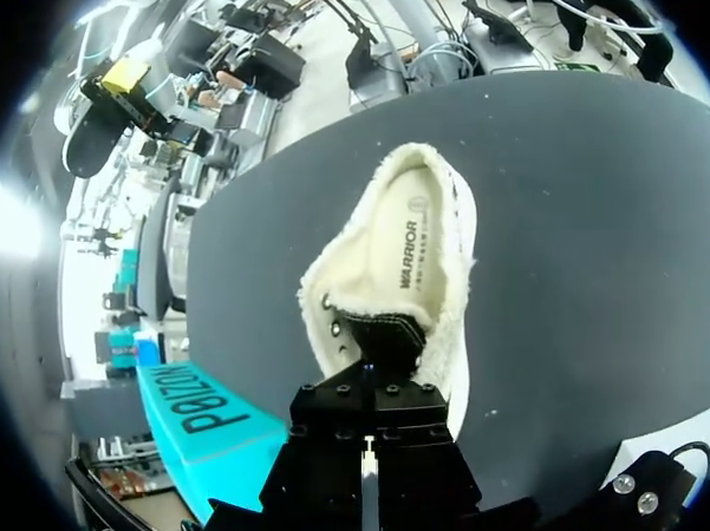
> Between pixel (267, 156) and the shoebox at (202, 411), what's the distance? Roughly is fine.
1811 mm
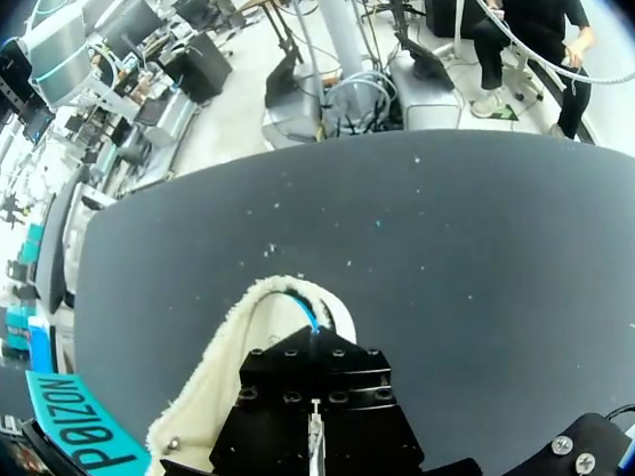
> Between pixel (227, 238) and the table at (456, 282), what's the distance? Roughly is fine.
195 mm
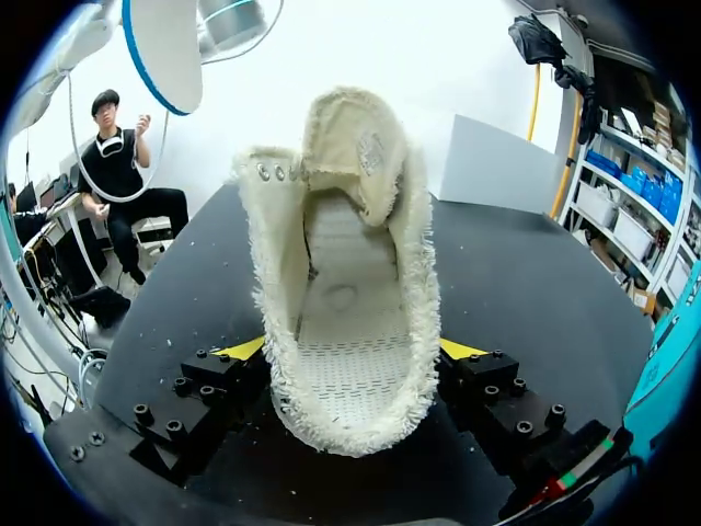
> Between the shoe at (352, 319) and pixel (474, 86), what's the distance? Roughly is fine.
1741 mm
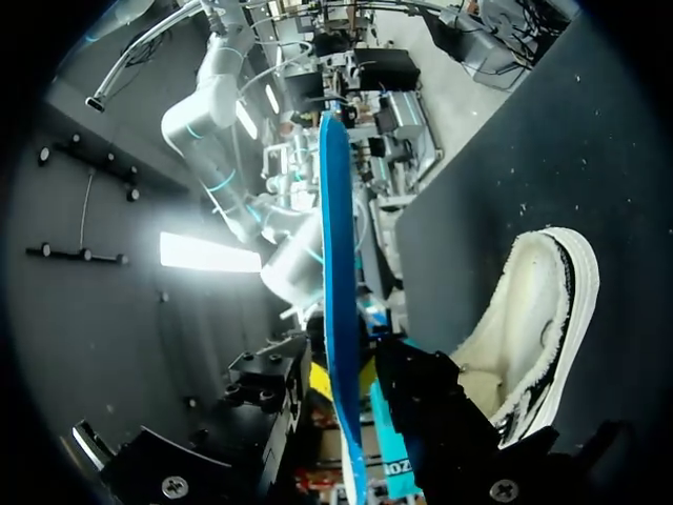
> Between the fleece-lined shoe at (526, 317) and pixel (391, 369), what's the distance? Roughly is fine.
152 mm
